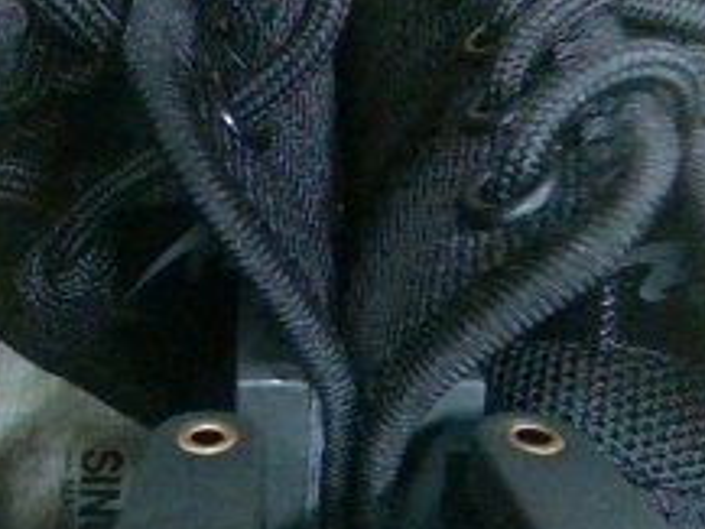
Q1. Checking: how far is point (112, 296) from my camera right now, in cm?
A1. 9.4

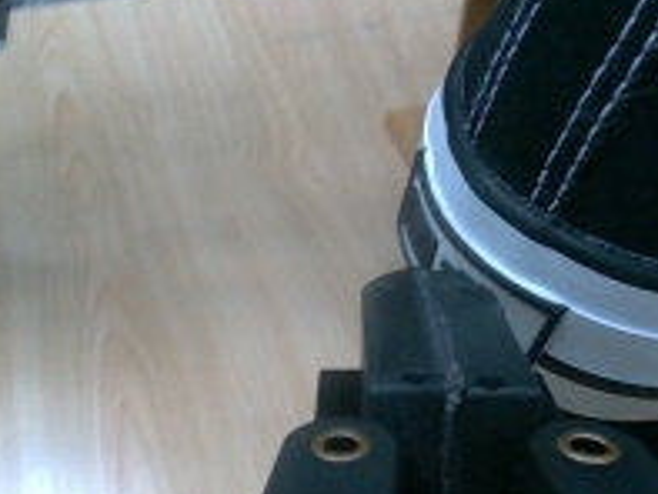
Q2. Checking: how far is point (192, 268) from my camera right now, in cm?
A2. 37.2

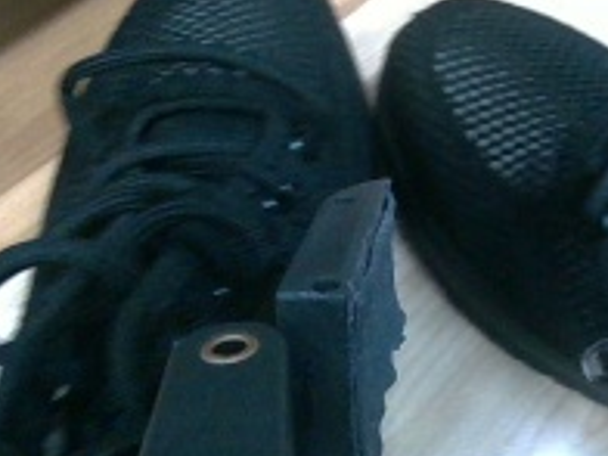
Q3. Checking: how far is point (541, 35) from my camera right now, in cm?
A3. 19.8

